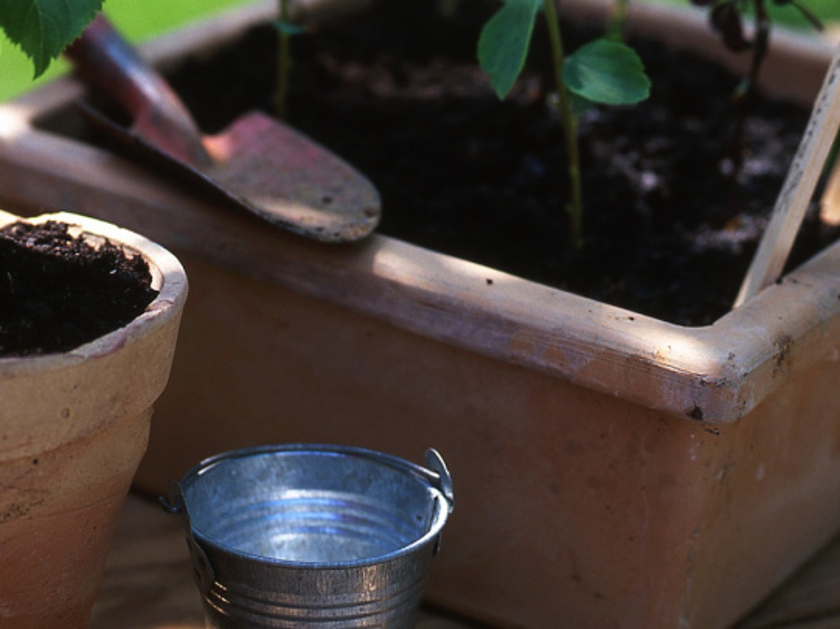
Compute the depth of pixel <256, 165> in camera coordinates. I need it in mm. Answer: 719
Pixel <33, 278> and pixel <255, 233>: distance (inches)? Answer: 3.6
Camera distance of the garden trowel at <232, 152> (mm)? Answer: 731
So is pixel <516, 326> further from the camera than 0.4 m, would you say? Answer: yes
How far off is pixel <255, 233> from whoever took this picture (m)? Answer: 0.672
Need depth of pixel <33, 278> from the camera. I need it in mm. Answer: 603
